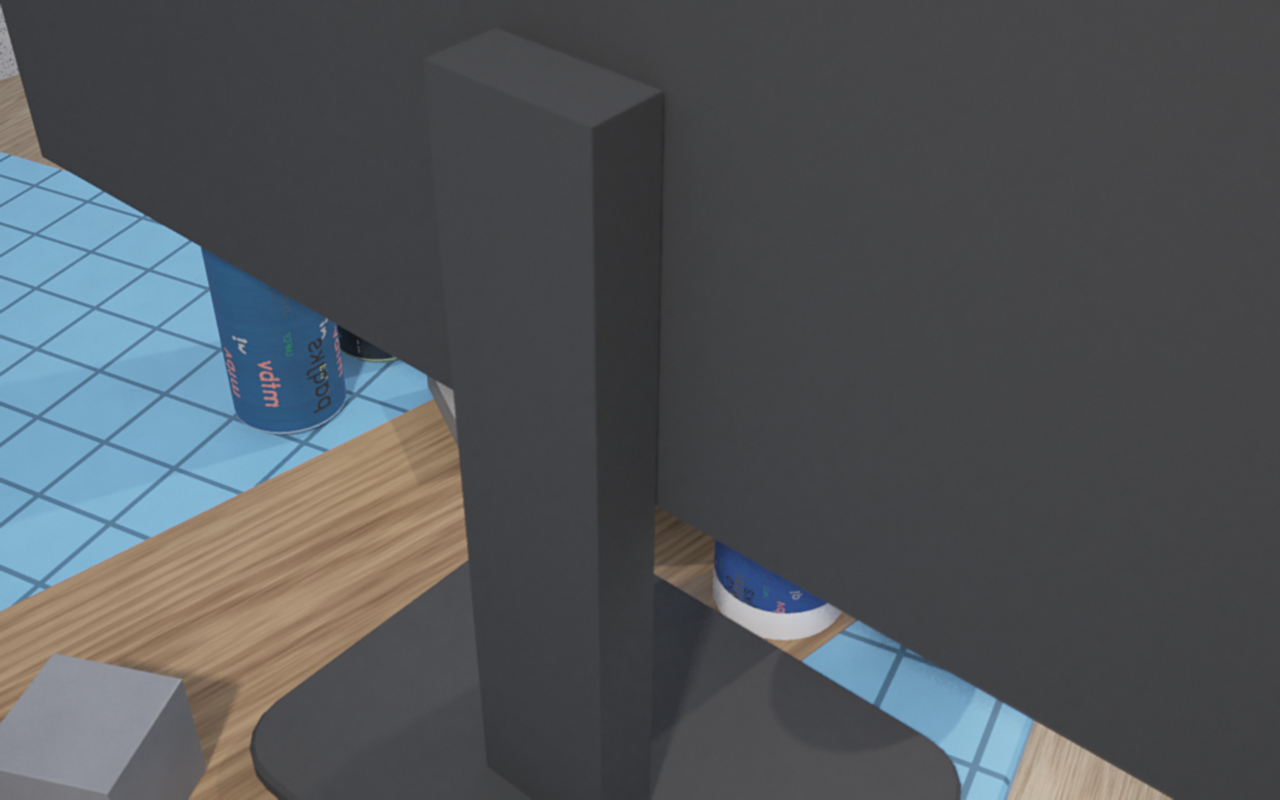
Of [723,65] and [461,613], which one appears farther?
[461,613]

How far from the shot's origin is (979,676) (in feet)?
1.19

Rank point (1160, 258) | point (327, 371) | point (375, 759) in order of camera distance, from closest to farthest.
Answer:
1. point (1160, 258)
2. point (375, 759)
3. point (327, 371)

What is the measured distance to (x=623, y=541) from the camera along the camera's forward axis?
16.19 inches

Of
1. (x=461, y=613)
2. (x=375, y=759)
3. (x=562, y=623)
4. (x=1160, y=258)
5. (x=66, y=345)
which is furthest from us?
(x=66, y=345)

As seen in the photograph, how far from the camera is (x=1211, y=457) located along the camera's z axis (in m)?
0.29

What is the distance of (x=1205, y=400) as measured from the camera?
0.28m

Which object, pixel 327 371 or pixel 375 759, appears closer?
pixel 375 759

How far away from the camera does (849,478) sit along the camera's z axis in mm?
360

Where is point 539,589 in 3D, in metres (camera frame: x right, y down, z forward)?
(-0.030, 0.057, 0.433)

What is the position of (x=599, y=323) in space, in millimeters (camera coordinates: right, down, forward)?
(-10, -19, 357)

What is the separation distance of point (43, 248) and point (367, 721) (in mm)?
417

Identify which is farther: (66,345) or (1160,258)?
(66,345)

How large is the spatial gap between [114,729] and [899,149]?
330mm

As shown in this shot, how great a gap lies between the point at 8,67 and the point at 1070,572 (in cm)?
280.4

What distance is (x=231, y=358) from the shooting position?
2.153ft

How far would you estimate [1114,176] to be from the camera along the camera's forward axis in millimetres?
273

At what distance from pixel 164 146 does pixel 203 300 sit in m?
0.27

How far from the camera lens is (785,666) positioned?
554 mm

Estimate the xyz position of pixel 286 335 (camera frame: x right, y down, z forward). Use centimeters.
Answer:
(-15.7, -2.9, 64.3)

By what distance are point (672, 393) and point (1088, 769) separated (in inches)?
48.49

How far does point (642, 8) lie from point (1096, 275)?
0.12 meters

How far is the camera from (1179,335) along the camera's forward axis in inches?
11.02
